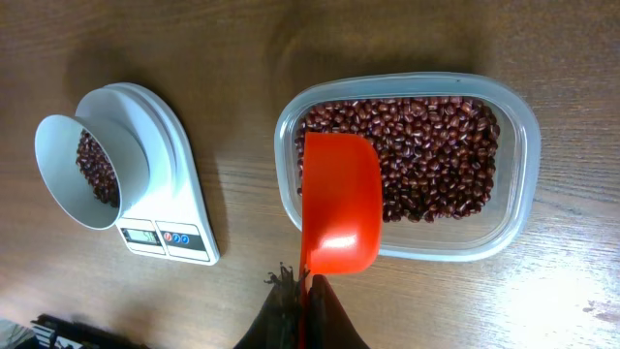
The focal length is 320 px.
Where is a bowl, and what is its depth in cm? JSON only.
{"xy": [59, 130], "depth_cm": 32.0}
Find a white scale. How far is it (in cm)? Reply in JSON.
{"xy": [165, 228], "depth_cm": 38.6}
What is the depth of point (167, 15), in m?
0.309
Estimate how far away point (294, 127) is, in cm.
22.3
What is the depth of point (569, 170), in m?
0.225
